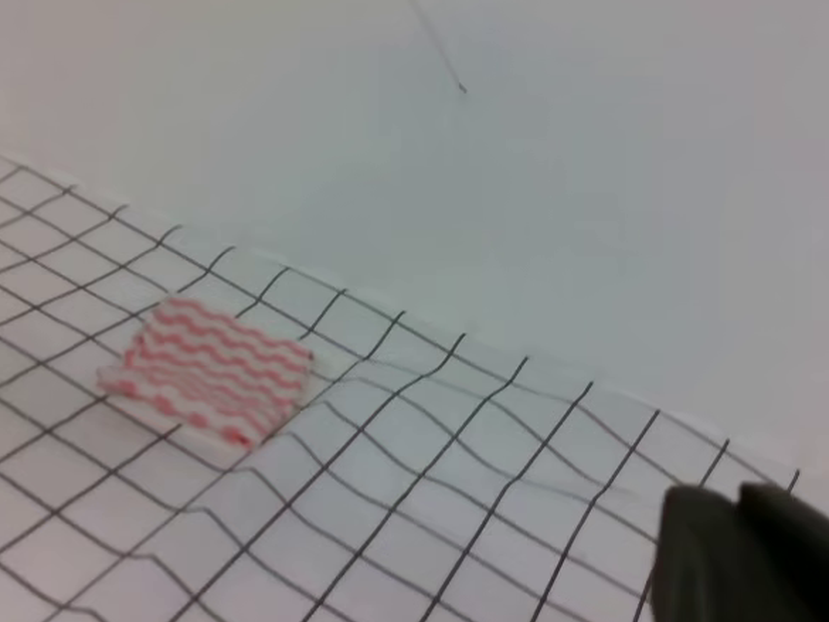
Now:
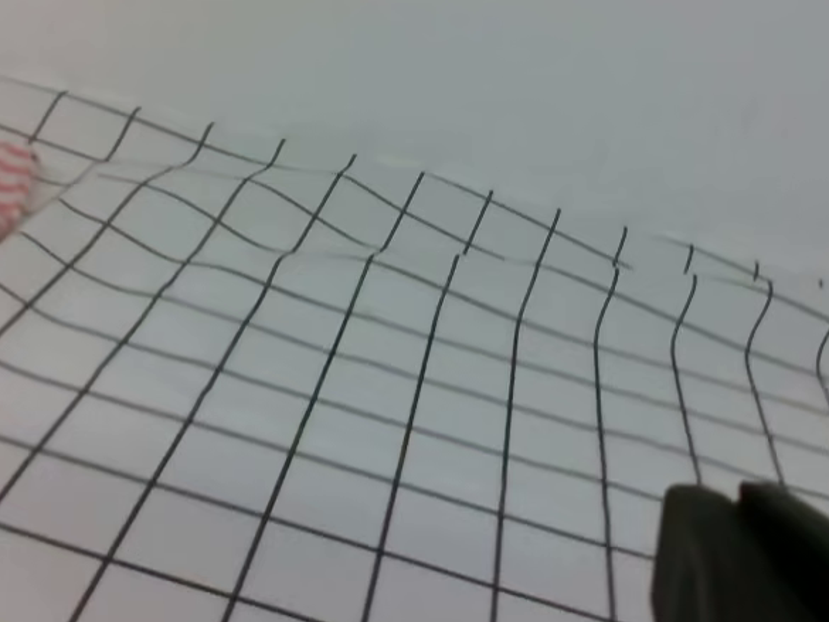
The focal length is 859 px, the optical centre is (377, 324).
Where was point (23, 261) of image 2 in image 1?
[289, 460]
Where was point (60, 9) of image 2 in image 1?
[353, 224]
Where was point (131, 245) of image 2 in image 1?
[377, 452]
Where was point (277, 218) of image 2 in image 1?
[509, 442]
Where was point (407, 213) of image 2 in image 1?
[635, 451]
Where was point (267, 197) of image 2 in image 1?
[502, 419]
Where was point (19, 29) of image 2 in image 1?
[316, 234]
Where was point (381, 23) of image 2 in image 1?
[636, 275]
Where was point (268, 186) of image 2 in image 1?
[505, 408]
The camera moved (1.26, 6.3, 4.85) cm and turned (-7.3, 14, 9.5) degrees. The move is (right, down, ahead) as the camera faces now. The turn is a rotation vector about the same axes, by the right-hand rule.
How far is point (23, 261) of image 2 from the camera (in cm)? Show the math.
In image 1: (289, 460)
Lens distortion: small
Without the rotation = (289, 460) rotated by (7.3, -14, -9.5) degrees = (86, 385)
Parallax in y = 385 - 261 = 124 px
Pixels from centre = 385 - 324 = 61 px
Depth = (focal length * move down - pixels from centre * move ahead) / parallax = (859 * 6.3 - 61 * 4.85) / 124 = (5411.7 - 295.85) / 124 = 5115.85 / 124 = 41.3 cm
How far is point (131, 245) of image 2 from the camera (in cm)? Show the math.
In image 1: (377, 452)
Lens distortion: small
Without the rotation = (377, 452) rotated by (7.3, -14, -9.5) degrees = (177, 359)
Parallax in y = 359 - 245 = 114 px
Pixels from centre = 359 - 324 = 35 px
Depth = (focal length * move down - pixels from centre * move ahead) / parallax = (859 * 6.3 - 35 * 4.85) / 114 = (5411.7 - 169.75) / 114 = 5241.95 / 114 = 46.0 cm
